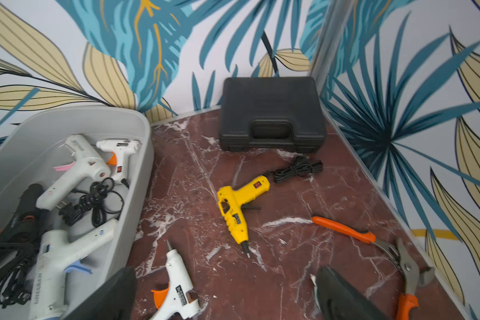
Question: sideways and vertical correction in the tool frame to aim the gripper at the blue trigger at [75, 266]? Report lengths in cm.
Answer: left: 27.2 cm, down: 21.5 cm

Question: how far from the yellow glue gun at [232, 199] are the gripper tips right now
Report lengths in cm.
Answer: 29.5 cm

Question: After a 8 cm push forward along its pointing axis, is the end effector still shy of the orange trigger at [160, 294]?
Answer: yes

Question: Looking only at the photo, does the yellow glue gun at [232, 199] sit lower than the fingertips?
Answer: no

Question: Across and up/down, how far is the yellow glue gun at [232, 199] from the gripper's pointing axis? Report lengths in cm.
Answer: right: 1.3 cm, down: 14.0 cm

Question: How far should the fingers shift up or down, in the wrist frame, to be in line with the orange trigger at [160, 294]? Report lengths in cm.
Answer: down: 24.2 cm

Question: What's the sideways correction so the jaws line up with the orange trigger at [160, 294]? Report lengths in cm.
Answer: left: 11.3 cm

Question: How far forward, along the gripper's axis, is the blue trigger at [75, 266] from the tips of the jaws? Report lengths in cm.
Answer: 17.0 cm

